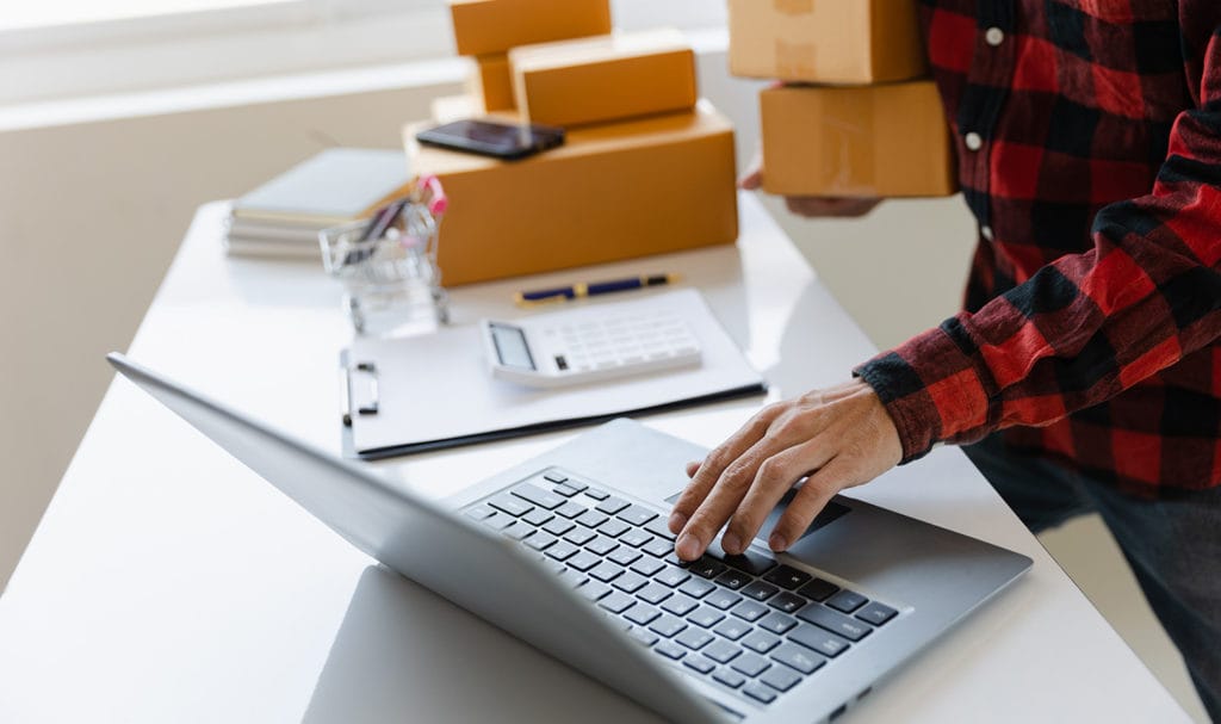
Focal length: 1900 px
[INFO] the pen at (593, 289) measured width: 0.01 m
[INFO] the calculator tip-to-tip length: 0.16 m
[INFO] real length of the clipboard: 0.29 m
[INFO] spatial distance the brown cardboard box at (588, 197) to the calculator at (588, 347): 0.23 m
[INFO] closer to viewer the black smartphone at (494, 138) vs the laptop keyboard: the laptop keyboard
